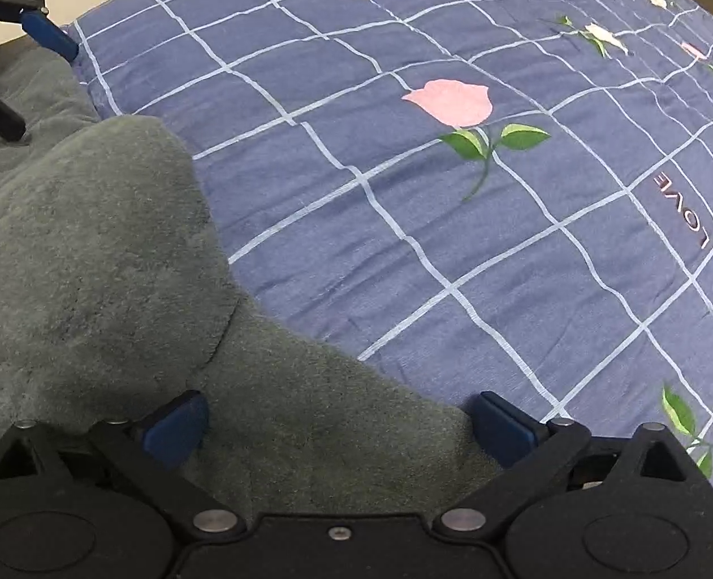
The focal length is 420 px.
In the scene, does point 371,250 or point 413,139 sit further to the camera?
point 413,139

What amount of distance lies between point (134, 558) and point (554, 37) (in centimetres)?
38.7

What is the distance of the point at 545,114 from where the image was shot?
0.225m

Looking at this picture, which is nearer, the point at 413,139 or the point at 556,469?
the point at 556,469

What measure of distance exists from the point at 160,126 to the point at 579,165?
210 millimetres

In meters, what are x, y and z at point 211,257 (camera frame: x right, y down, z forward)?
(-0.047, -0.011, 0.133)

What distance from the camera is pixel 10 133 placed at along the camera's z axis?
0.164 metres

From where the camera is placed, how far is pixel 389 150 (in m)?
0.199

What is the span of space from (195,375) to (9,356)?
6.4cm

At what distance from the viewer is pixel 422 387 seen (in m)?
0.157

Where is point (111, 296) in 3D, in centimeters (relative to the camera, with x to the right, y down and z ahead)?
(-6.9, 0.2, 10.6)

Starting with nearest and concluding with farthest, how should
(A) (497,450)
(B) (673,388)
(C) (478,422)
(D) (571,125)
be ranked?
(A) (497,450) → (C) (478,422) → (B) (673,388) → (D) (571,125)

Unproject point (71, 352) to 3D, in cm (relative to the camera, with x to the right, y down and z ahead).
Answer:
(-8.0, 1.7, 9.8)

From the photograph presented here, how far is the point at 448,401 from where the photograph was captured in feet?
0.506

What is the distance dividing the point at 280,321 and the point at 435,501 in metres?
0.089

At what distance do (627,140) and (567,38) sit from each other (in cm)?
12.1

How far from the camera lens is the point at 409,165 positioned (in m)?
0.196

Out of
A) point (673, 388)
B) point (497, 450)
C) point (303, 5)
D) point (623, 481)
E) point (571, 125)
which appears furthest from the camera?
point (303, 5)

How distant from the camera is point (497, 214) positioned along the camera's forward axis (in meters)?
0.190

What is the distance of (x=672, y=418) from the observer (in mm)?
152

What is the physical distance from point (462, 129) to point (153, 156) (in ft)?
0.518

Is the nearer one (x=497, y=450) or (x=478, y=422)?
(x=497, y=450)

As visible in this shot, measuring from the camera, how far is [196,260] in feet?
0.419
